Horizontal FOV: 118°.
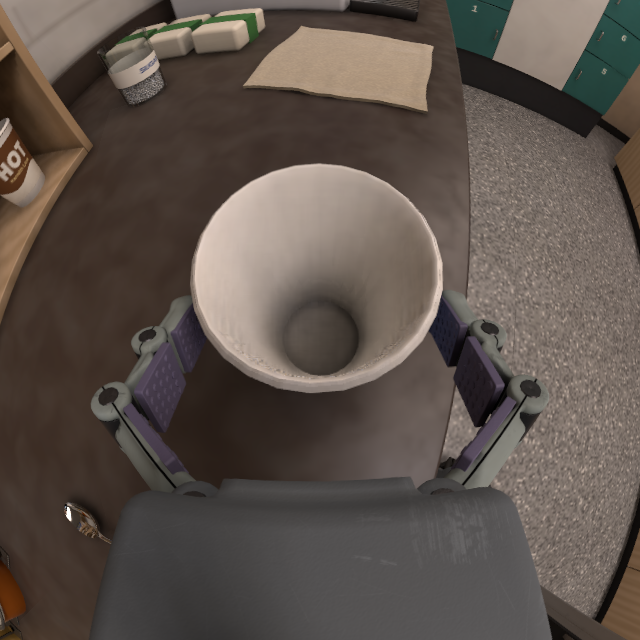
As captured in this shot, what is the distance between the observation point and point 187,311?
122 millimetres

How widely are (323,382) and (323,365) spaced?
0.412 feet

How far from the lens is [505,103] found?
5.340 ft

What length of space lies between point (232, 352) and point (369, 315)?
0.115 m

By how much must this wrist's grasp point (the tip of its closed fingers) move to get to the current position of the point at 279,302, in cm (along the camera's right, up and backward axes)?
(-2.6, 0.8, -6.1)

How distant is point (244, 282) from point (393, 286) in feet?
0.241

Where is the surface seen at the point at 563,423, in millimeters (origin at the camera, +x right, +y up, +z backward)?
(1065, -453, -1013)

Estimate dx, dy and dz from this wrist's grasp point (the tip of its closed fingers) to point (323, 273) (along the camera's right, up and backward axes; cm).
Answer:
(0.3, 2.6, -5.6)

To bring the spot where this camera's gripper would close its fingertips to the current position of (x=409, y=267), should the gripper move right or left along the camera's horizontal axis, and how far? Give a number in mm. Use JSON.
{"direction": "right", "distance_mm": 39}

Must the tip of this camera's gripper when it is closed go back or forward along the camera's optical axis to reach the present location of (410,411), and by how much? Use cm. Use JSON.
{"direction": "forward", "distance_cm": 6.9}

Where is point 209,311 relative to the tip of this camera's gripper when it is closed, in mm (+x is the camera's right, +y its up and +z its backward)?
(-38, -1, 34)

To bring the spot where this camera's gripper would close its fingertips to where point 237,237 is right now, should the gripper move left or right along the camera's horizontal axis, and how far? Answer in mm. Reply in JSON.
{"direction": "left", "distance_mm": 36}

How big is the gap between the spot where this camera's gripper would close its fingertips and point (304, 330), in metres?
0.087

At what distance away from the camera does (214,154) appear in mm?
285

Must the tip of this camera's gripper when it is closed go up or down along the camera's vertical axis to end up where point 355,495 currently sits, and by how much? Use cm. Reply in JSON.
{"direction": "down", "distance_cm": 3.6}

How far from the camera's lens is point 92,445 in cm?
20.2

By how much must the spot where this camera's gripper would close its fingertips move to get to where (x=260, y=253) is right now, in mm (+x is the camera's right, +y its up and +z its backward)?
(-29, 30, -13)

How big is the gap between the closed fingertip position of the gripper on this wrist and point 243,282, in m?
0.041

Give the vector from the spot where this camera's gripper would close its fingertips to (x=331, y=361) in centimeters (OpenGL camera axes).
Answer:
(0.9, -3.3, -7.9)

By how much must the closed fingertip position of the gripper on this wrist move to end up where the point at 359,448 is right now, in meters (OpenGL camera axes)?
(0.028, -0.093, -0.063)
